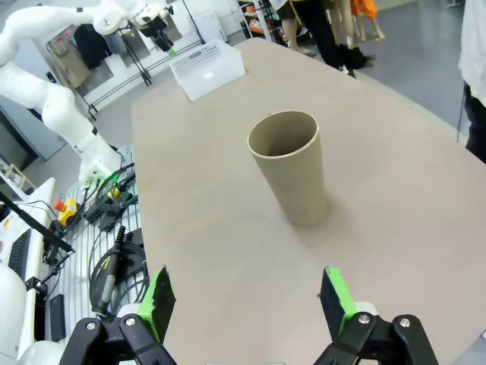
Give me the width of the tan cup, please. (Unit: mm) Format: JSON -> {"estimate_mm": 74}
